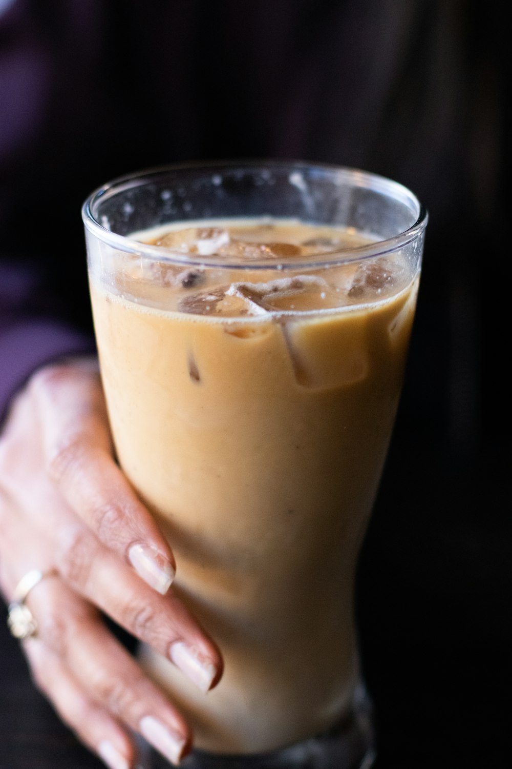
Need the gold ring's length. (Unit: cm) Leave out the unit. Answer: 2.0
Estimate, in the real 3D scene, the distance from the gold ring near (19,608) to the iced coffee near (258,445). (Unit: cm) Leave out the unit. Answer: 11.3
